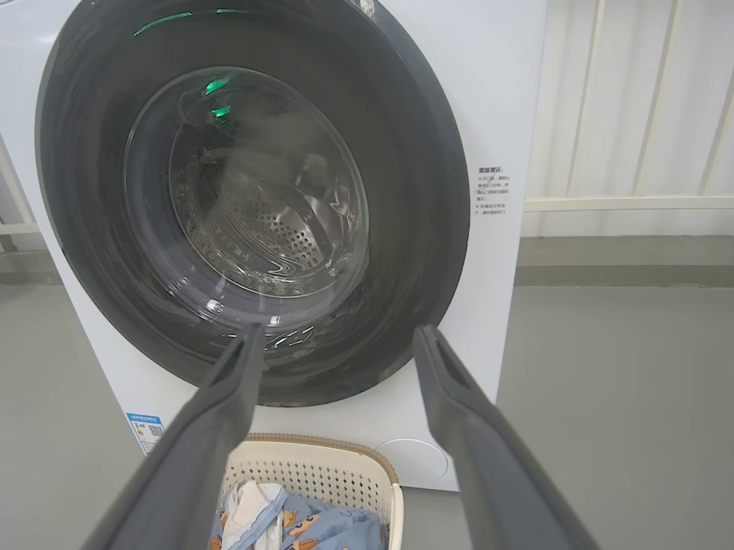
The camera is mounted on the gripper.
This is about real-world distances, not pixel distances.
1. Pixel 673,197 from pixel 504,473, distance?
146.4 cm
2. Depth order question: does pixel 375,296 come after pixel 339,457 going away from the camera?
no
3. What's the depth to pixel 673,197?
121.2 cm
